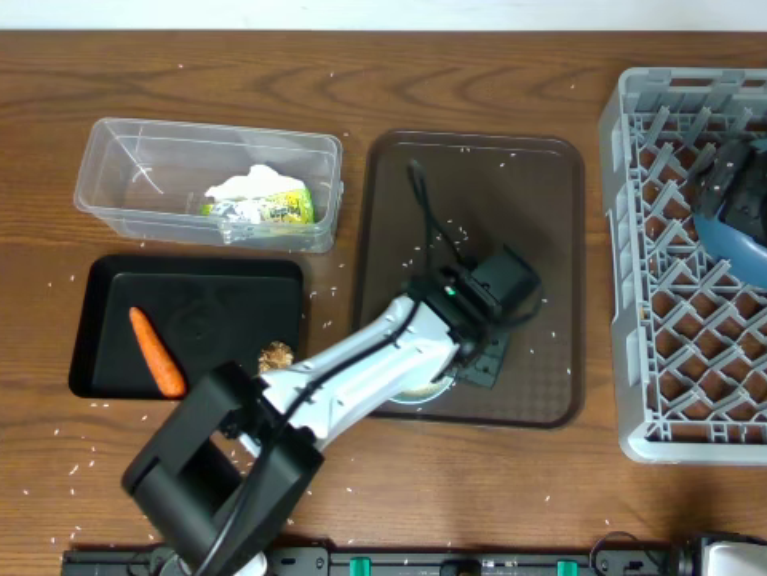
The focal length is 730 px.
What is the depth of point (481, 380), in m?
0.771
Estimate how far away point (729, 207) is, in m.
0.595
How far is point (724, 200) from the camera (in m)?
0.601
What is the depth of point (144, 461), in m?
0.466
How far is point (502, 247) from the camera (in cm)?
67.1
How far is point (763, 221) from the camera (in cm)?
58.9
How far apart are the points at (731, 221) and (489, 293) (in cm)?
21.1
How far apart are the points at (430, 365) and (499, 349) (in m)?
0.214
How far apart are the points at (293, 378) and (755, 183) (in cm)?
39.9
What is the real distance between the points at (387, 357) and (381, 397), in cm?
3.2
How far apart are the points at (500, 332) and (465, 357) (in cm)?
17.7
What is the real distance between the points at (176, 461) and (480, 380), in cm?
38.3
